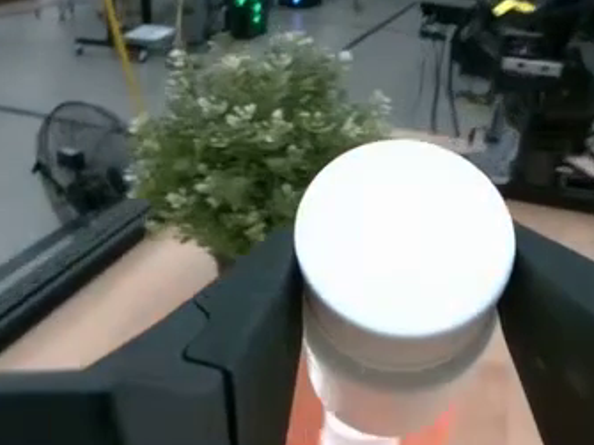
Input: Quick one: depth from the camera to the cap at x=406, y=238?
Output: ~0.088 metres
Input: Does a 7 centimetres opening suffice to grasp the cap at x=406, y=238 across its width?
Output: Yes
